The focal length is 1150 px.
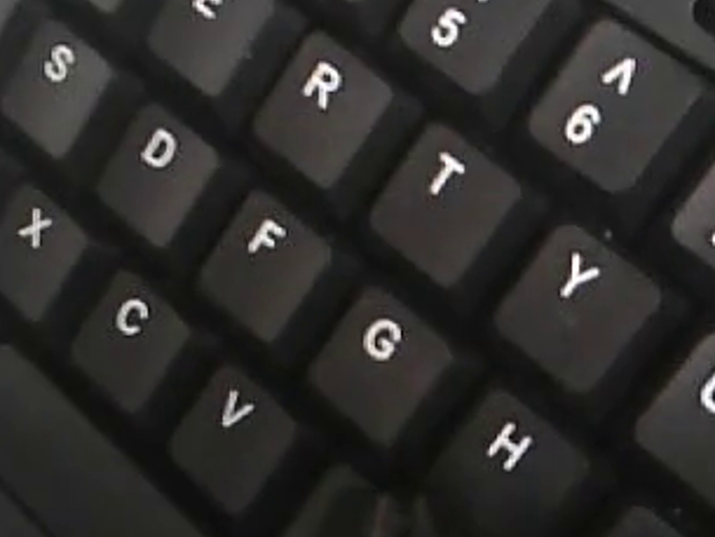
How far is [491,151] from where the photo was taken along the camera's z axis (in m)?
0.13

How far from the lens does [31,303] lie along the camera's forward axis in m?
0.15

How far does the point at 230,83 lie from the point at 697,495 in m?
0.07

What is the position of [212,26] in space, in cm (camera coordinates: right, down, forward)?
(-1.8, -3.0, 14.5)

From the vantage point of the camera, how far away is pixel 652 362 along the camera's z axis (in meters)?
0.12

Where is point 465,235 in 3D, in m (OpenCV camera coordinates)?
(0.012, -0.004, 0.129)

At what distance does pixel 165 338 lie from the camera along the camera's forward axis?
14.6cm

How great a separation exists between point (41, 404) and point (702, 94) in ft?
0.30

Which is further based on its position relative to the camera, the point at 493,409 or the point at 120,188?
the point at 120,188

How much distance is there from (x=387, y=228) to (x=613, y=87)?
3.0cm

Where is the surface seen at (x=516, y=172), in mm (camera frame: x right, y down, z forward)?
(18, -11, 129)

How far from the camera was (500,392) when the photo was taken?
0.13 meters

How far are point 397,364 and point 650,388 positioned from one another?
29mm

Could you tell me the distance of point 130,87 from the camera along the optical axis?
5.92 inches

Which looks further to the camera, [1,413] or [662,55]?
[1,413]

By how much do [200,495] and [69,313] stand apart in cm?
3.0

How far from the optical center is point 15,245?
0.16 meters

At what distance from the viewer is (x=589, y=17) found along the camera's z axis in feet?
0.42

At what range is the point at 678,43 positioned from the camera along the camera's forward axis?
12.4cm

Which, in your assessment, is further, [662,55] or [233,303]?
[233,303]

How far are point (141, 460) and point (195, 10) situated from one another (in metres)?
0.06
